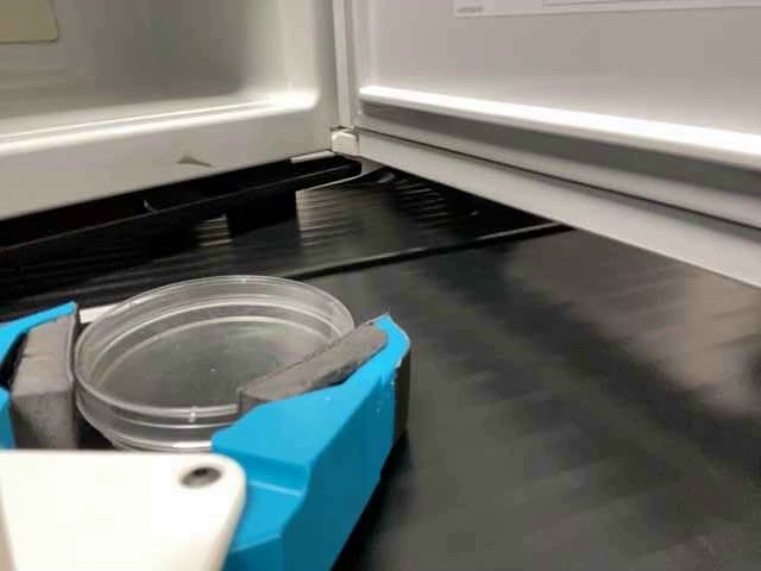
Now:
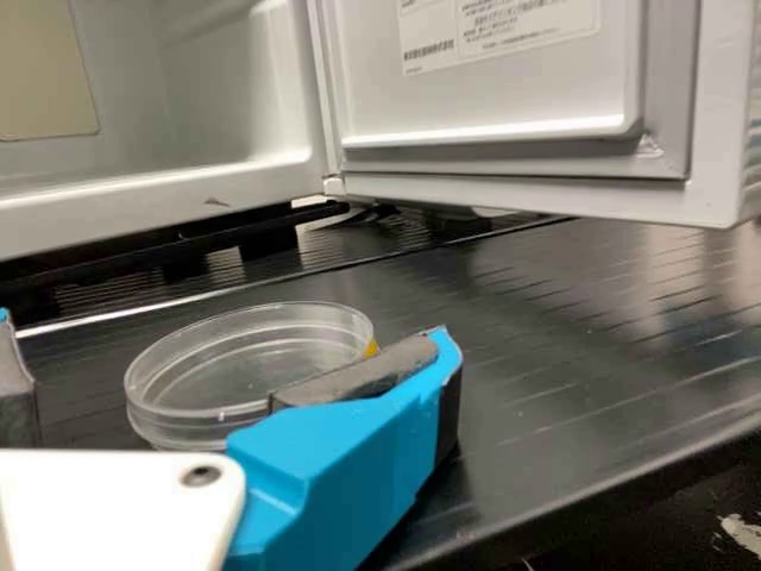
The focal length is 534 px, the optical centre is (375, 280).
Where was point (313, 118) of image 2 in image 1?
[323, 51]
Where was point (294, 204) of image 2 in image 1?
[295, 160]
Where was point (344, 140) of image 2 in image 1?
[362, 90]
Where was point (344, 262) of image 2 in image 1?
[354, 257]
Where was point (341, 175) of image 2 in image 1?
[354, 131]
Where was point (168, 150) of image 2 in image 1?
[145, 66]
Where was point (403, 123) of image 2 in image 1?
[446, 81]
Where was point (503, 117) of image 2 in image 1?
[603, 106]
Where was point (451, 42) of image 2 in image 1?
out of view
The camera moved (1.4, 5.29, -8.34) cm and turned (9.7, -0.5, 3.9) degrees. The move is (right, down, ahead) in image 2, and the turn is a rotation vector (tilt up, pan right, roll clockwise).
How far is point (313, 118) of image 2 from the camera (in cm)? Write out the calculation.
In image 1: (323, 51)
Lens distortion: small
With the camera's turn undone = (323, 51) rotated by (-9.7, 0.5, -3.9) degrees = (319, 155)
Disparity in y = 155 - 118 = 37 px
Pixels from centre = 155 - 280 = -125 px
Depth = (focal length * move down - pixels from centre * move ahead) / disparity = (534 * 5.29 - (-125) * (-8.34)) / 37 = (2824.86 - 1042.5) / 37 = 1782.36 / 37 = 48.2 cm
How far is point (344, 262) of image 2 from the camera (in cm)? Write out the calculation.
In image 1: (354, 257)
Lens distortion: small
With the camera's turn undone = (354, 257) rotated by (-9.7, 0.5, -3.9) degrees = (360, 349)
Disparity in y = 349 - 262 = 87 px
Pixels from centre = 349 - 280 = 69 px
Depth = (focal length * move down - pixels from centre * move ahead) / disparity = (534 * 5.29 - 69 * (-8.34)) / 87 = (2824.86 - (-575.46)) / 87 = 3400.32 / 87 = 39.1 cm
